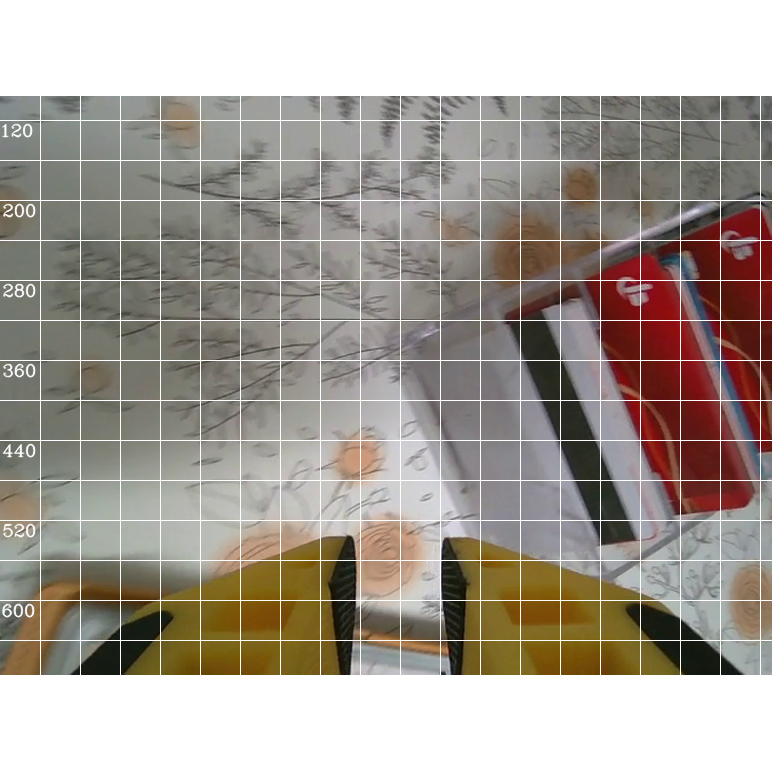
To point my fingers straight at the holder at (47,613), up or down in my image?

down

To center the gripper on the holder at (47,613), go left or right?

left

